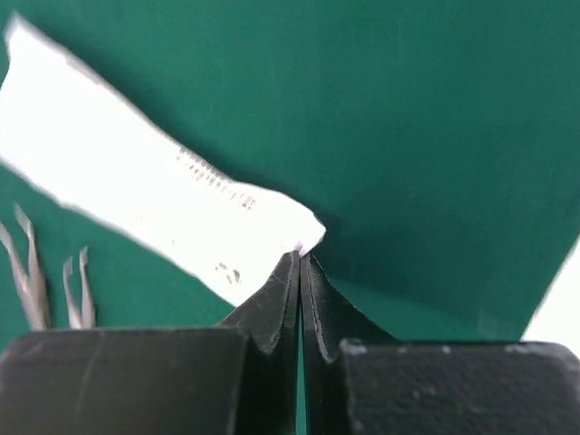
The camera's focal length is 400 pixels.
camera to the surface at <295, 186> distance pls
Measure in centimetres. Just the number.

13.7

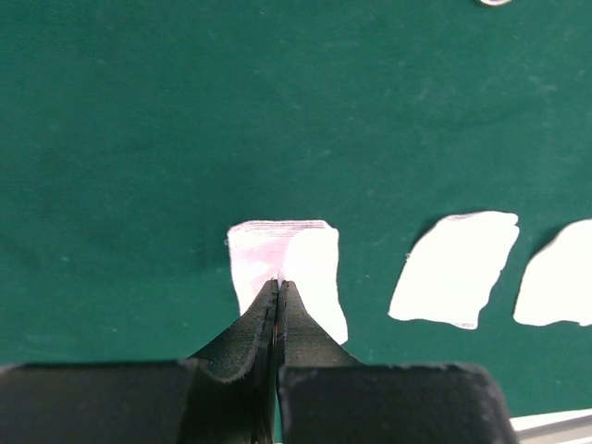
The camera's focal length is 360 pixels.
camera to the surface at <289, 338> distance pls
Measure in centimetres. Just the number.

8.7

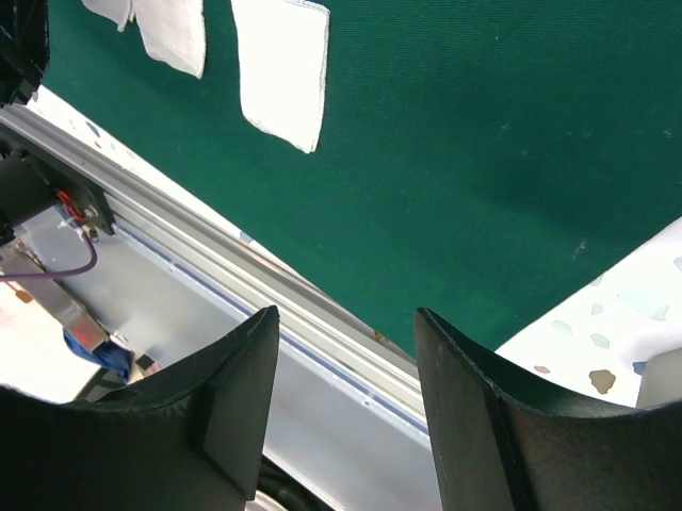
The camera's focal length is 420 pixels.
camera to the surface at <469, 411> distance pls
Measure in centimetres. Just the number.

8.0

